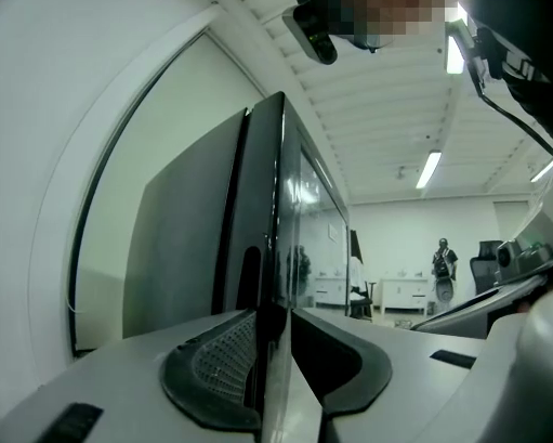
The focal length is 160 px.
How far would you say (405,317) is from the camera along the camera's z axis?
2.557 meters

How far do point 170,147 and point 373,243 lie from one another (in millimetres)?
4241

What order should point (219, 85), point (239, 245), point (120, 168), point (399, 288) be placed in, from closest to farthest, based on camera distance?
point (239, 245), point (120, 168), point (219, 85), point (399, 288)

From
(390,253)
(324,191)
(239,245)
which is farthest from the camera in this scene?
(390,253)

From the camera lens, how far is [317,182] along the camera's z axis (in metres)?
0.187

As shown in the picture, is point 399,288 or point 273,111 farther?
point 399,288

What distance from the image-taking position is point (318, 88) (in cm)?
171.3

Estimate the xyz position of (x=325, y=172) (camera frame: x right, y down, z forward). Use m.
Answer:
(0.067, -0.067, 0.216)

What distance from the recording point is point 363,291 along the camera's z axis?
261.4cm

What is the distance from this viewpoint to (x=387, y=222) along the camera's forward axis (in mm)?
3670

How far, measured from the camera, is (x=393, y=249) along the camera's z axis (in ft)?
11.182

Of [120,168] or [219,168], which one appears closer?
[219,168]

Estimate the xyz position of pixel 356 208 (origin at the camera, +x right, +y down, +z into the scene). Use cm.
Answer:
(213.3, -35.8, 414.1)

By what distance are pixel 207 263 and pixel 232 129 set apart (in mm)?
137

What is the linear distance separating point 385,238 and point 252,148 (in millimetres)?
4375

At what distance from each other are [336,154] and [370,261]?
2.557 metres

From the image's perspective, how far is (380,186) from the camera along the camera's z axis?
142.62 inches

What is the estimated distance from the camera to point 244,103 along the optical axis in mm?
1251

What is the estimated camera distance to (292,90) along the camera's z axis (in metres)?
1.599

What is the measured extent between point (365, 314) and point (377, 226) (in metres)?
2.127

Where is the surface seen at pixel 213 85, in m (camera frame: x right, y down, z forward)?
(-0.447, -1.011, 0.962)

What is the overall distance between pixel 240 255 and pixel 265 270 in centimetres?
2.3

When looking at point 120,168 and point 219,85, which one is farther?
point 219,85
